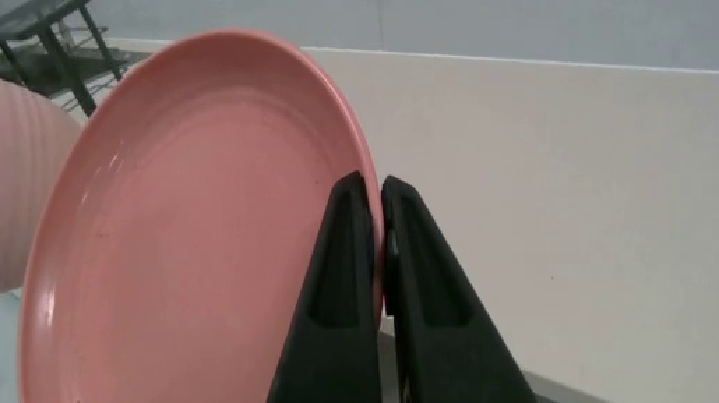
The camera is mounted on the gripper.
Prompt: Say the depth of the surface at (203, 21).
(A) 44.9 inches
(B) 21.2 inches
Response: A

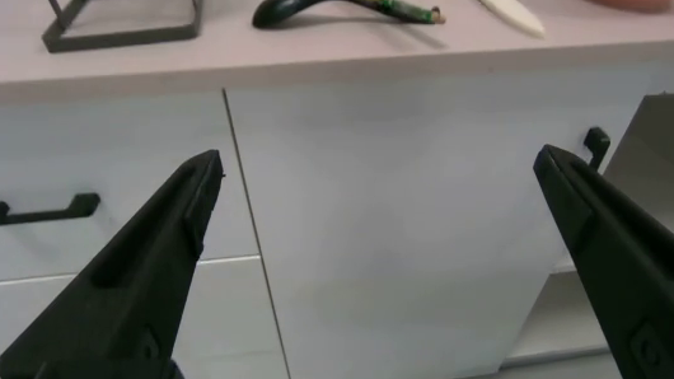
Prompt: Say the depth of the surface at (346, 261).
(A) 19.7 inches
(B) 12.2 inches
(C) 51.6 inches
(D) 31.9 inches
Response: A

